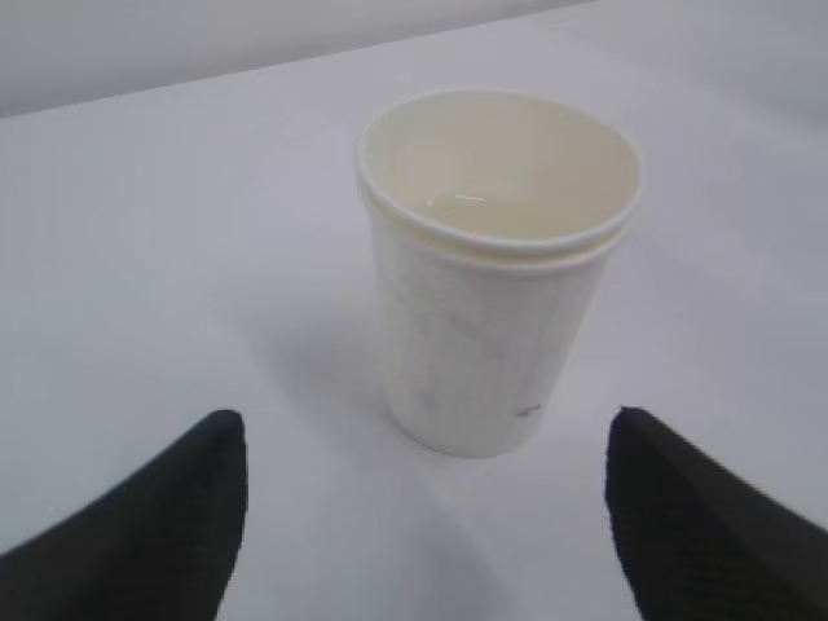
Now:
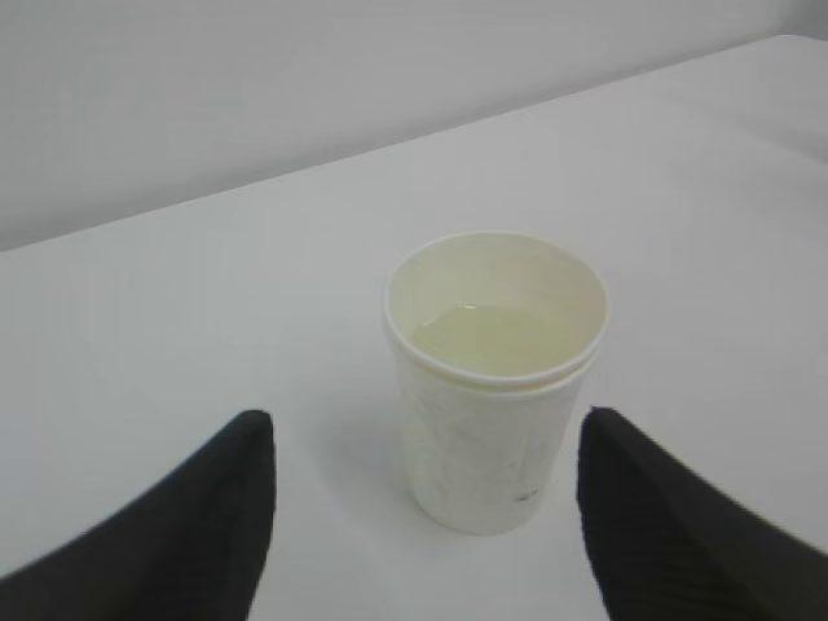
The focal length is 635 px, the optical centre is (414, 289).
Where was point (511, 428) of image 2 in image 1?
[520, 316]
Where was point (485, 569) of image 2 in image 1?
[479, 496]
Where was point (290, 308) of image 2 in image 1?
[251, 215]
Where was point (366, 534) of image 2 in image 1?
[338, 458]
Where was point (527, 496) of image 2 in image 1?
[530, 410]
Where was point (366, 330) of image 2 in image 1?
[339, 239]
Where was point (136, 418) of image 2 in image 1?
[63, 330]
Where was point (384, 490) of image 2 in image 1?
[359, 409]
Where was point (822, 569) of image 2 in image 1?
on the gripper
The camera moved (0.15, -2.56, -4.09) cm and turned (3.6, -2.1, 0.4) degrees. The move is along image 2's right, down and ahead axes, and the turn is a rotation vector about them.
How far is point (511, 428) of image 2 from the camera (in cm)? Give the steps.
Same point in image 1: (520, 316)
Lens distortion: small
Without the rotation = (520, 316) rotated by (-3.6, 2.1, -0.4) degrees = (545, 356)
Parallax in y = 356 - 428 = -72 px
Pixels from centre = 356 - 289 = 67 px
Depth = (focal length * move down - pixels from centre * move ahead) / parallax = (635 * (-2.56) - 67 * (-4.09)) / (-72) = (-1625.6 - (-274.03)) / (-72) = -1351.57 / (-72) = 18.8 cm
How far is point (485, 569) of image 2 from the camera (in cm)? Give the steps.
Same point in image 1: (479, 496)
Lens distortion: small
Without the rotation = (479, 496) rotated by (-3.6, 2.1, -0.4) degrees = (506, 542)
Parallax in y = 542 - 569 = -27 px
Pixels from centre = 542 - 289 = 253 px
Depth = (focal length * move down - pixels from centre * move ahead) / parallax = (635 * (-2.56) - 253 * (-4.09)) / (-27) = (-1625.6 - (-1034.77)) / (-27) = -590.83 / (-27) = 21.9 cm
